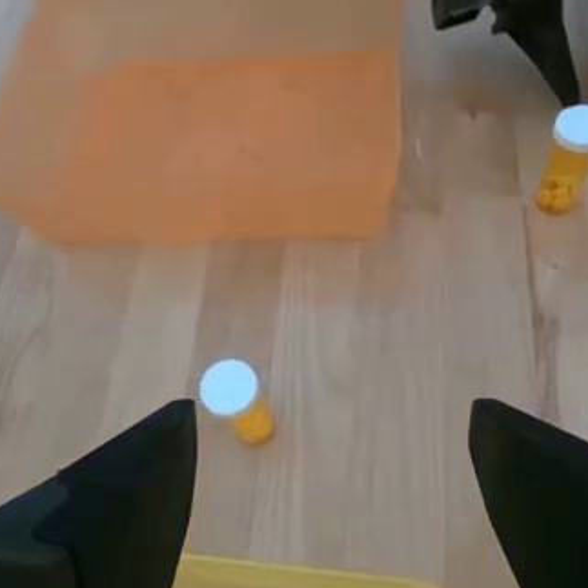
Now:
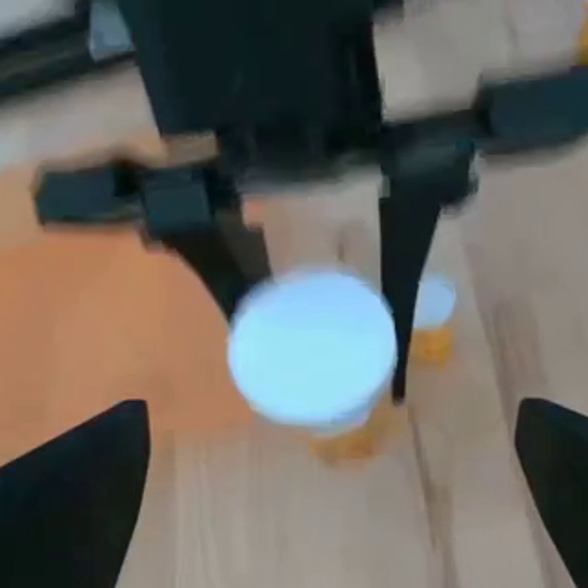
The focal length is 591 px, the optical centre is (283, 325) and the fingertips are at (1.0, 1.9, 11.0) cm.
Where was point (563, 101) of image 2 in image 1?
out of view
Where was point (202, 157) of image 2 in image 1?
out of view
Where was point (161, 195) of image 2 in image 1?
out of view
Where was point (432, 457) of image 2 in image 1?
[544, 290]
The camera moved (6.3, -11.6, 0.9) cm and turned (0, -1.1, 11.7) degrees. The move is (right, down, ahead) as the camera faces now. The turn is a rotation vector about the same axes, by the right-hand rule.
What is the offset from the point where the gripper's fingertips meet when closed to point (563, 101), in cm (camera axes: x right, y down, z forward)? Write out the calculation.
In image 1: out of view, so can't triangulate
Depth by eye ≈ 15.8 cm
Right of the camera ≈ 7.6 cm
Down from the camera ≈ -6.1 cm
Offset = (right, down, depth) - fingertips = (7.6, -6.1, 15.8) - (1.0, 1.9, 11.0) = (6.6, -8.0, 4.8) cm
Between the fingers? no
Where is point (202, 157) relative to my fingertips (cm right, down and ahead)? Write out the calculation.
In image 1: out of view, so can't triangulate
Depth by eye ≈ 18.8 cm
Right of the camera = (x - centre x) · depth / focal length = (202 - 283) · 18.8 / 591 = -2.6 cm
Down from the camera = (y - centre y) · depth / focal length = (157 - 325) · 18.8 / 591 = -5.3 cm
Offset = (right, down, depth) - fingertips = (-2.6, -5.3, 18.8) - (1.0, 1.9, 11.0) = (-3.6, -7.2, 7.8) cm
Between the fingers? no
